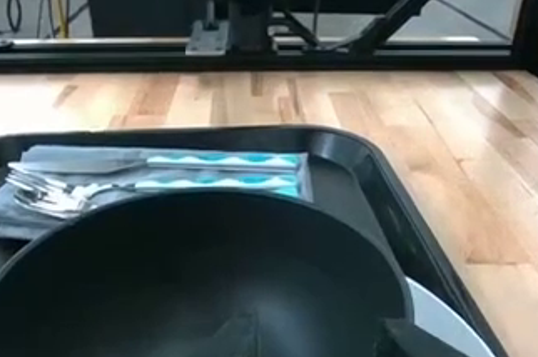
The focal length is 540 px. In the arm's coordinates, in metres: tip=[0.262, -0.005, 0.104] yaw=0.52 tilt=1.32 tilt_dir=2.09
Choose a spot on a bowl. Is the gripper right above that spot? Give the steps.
Bowl: pixel (167, 321)
Going straight down, the gripper lands: below the image
Gap right in the image ≈ -0.058 m
Gap up in the image ≈ 0.114 m
Image right, in the arm's axes = (cos(yaw), sin(yaw)) = (cos(0.52), sin(0.52)) = (0.868, 0.497)
Image up, in the arm's axes = (-sin(yaw), cos(yaw)) = (-0.497, 0.868)
Move = gap right · image right + gap up · image up = -0.058 · (0.868, 0.497) + 0.114 · (-0.497, 0.868) = (-0.107, 0.070) m
Goal = tip + move = (0.262, -0.005) + (-0.107, 0.070) = (0.155, 0.065) m
Distance to move = √((-0.107)² + 0.070²) = 0.128 m
Lined up (within 0.02 m)? 0.128 ≥ 0.02, so no
